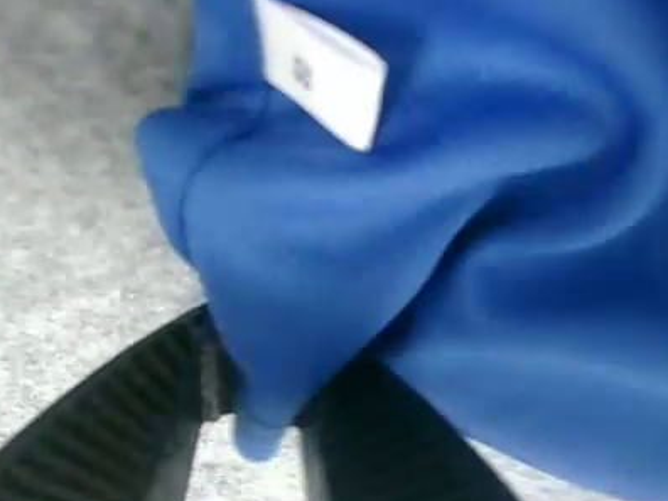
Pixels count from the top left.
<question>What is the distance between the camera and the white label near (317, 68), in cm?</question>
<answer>about 8.6cm</answer>
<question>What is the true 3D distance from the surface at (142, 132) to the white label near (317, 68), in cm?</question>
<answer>about 2.8cm</answer>
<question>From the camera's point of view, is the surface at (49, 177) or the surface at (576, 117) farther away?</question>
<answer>the surface at (49, 177)</answer>
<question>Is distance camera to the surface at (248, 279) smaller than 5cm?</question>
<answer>no</answer>
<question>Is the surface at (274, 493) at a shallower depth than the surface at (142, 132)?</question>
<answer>no</answer>
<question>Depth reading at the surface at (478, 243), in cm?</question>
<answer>about 10.5cm</answer>
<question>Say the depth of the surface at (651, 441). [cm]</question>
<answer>about 12.9cm</answer>
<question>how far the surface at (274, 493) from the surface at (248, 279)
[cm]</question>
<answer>about 7.9cm</answer>
